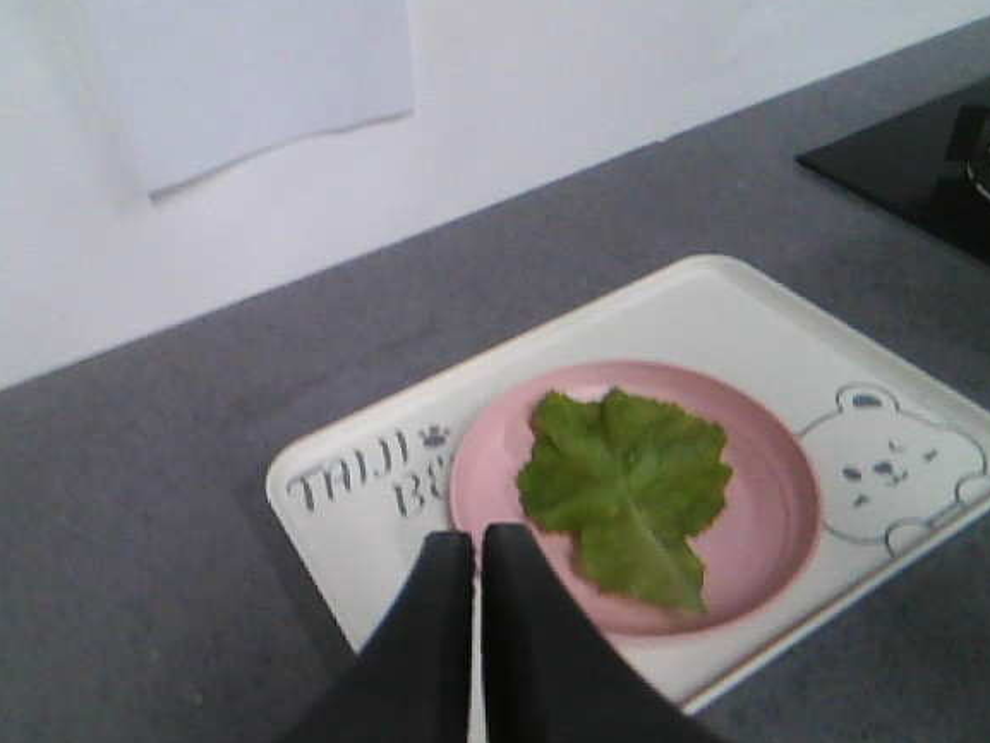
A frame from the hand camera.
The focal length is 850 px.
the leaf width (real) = 110 mm.
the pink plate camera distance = 457 mm.
